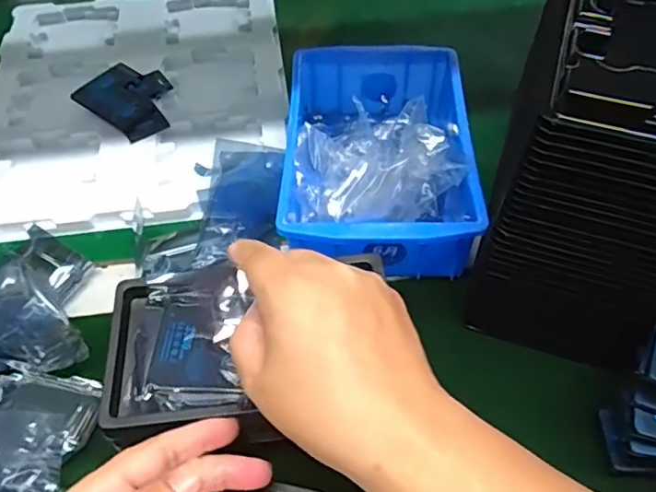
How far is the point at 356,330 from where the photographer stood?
22.8 cm

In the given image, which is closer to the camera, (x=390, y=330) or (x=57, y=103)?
(x=390, y=330)

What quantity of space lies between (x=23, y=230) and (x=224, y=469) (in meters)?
0.277

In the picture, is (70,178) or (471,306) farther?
(70,178)

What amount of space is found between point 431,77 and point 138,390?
343 mm

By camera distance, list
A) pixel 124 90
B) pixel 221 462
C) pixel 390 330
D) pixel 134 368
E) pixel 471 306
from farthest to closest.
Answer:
1. pixel 124 90
2. pixel 471 306
3. pixel 134 368
4. pixel 221 462
5. pixel 390 330

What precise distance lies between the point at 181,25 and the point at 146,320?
397 mm

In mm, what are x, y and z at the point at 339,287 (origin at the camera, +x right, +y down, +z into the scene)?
(5, 17, 236)

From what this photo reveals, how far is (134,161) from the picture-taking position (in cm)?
47.2

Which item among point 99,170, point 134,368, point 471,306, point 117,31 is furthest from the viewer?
point 117,31

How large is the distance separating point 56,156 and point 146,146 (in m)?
0.082

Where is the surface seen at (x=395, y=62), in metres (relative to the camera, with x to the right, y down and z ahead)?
(0.057, -0.155, 0.483)

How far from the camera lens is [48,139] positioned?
503 mm

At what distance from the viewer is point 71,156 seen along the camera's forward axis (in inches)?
19.27

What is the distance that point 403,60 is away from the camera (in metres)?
0.482

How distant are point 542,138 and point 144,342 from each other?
23.4 cm

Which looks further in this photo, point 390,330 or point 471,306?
point 471,306

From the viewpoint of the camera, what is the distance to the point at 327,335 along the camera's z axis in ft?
0.734

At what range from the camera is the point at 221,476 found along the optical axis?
27.3 cm

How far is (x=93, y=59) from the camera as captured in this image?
1.853 feet

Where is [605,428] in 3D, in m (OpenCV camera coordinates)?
(0.158, 0.104, 0.329)

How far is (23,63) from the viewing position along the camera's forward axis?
0.567 meters

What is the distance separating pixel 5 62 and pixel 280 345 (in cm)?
50.5
